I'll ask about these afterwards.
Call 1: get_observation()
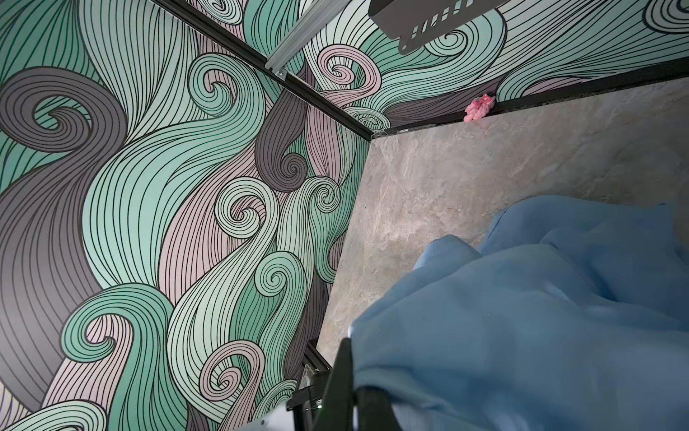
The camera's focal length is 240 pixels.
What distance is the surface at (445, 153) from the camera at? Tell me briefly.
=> About 623 millimeters from the camera.
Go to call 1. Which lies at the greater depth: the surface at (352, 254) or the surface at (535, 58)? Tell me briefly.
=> Looks like the surface at (352, 254).
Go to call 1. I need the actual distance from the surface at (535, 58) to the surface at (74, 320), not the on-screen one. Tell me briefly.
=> Looks like 1031 millimeters.
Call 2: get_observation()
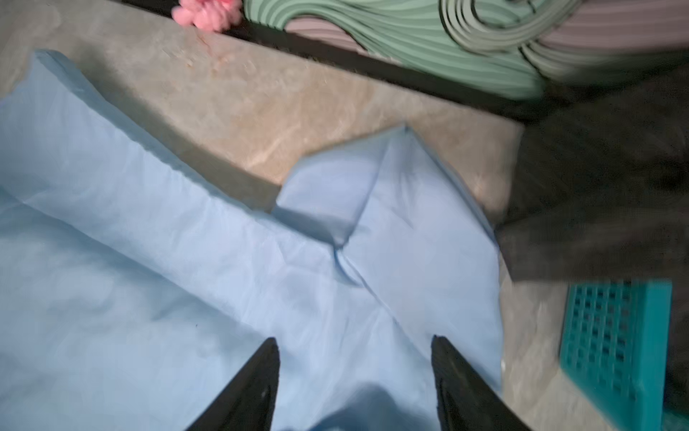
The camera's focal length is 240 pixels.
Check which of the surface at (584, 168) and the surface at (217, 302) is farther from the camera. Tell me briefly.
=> That would be the surface at (217, 302).
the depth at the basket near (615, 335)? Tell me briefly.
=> About 191 millimeters from the camera.
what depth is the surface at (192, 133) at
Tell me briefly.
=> Around 271 millimeters.
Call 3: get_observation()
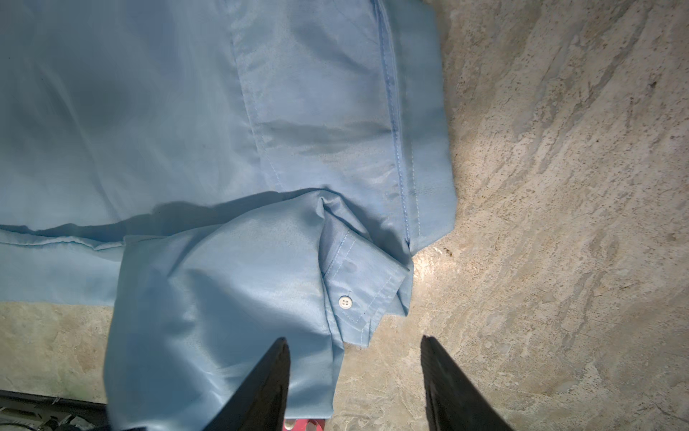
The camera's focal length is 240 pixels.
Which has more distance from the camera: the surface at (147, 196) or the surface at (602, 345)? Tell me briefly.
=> The surface at (147, 196) is more distant.
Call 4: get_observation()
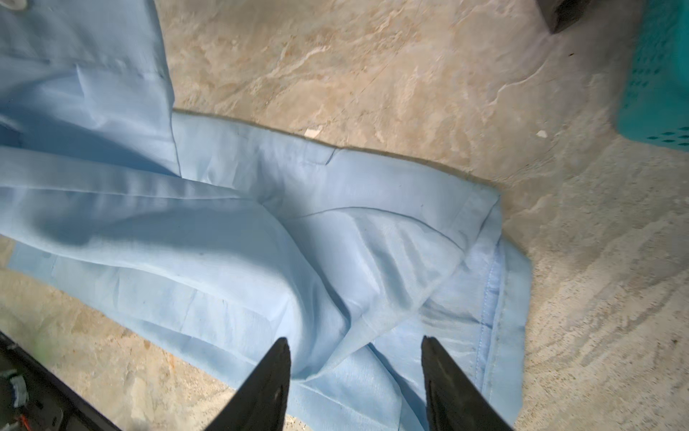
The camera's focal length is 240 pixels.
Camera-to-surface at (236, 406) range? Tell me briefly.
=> The camera is 62 millimeters from the surface at (236, 406).
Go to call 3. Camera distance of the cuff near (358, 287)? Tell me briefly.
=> Its depth is about 193 millimeters.
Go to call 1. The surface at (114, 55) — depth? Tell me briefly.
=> That's 504 millimeters.
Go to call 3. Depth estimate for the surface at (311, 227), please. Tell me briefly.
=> It's 176 millimeters away.
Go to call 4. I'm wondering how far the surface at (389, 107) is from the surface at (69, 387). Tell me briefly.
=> 535 millimeters
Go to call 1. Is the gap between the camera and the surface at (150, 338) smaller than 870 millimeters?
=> Yep
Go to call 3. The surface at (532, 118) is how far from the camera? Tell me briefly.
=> The camera is 158 millimeters from the surface at (532, 118).
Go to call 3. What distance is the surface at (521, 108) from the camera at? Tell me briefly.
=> Depth: 158 millimeters.
